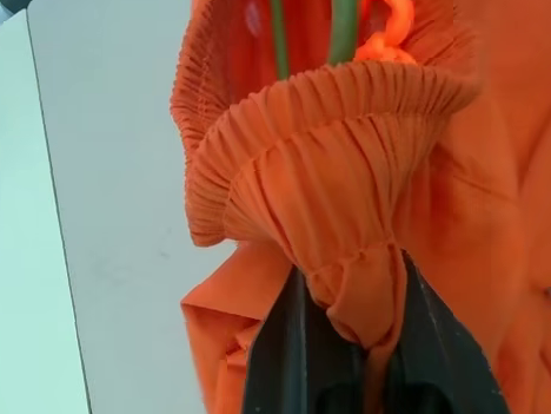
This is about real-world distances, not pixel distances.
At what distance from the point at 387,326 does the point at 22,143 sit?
0.47m

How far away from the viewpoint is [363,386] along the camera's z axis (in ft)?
0.20

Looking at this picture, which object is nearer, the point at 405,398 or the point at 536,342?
the point at 405,398

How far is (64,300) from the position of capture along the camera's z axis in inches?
12.96

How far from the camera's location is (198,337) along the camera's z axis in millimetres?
125

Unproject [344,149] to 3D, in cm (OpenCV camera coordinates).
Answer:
(0.9, -0.8, 6.2)

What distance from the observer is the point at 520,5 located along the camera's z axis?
9.21 inches

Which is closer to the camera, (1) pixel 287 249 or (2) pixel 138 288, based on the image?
(1) pixel 287 249

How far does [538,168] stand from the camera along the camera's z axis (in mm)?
189

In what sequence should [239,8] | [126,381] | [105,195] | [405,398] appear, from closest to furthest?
[405,398]
[239,8]
[126,381]
[105,195]

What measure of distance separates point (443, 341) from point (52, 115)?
46.7 centimetres

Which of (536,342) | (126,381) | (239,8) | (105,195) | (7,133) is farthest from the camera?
(7,133)

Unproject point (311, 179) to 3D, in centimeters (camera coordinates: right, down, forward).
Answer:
(0.5, -0.4, 6.2)

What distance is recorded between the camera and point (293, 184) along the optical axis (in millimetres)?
62

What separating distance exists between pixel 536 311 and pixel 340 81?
146 millimetres

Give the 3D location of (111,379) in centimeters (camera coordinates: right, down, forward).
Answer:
(-9.9, 10.4, 28.0)

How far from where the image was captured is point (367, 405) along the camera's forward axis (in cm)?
6.4

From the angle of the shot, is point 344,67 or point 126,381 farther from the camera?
point 126,381

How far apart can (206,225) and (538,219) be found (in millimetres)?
151

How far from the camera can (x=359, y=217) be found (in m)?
0.06

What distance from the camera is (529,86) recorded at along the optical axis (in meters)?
0.21

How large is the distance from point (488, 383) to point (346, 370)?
0.02 metres

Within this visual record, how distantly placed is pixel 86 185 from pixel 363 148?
35.8cm
